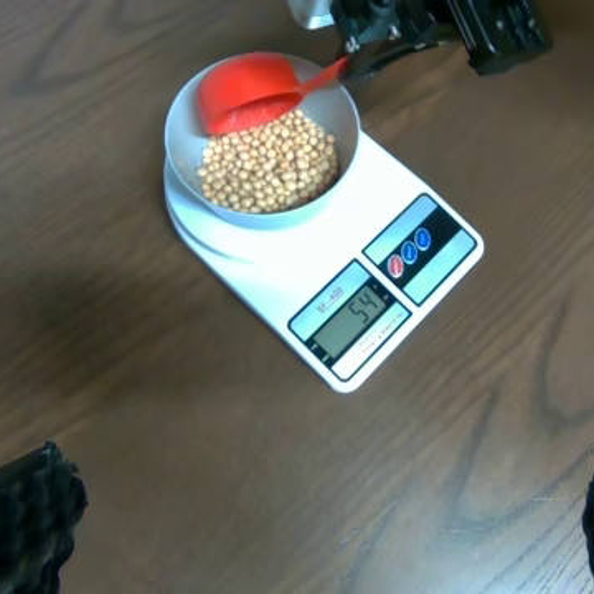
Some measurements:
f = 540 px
Prompt: how much do we shift the wrist sideways to center the fingers on the bowl located at x=327, y=106
Tell me briefly.
Response: Approximately 0.7 cm left.

Prompt: how much do we shift the wrist sideways to center the fingers on the glossy red scoop located at x=251, y=89
Tell me briefly.
Response: Approximately 4.8 cm left.

Prompt: how much do we shift the wrist sideways to center the fingers on the scale located at x=342, y=278
Tell me briefly.
Response: Approximately 0.3 cm right.

Prompt: how much do we shift the wrist sideways to center the fingers on the display located at x=363, y=307
Tell me briefly.
Response: Approximately 1.8 cm right.

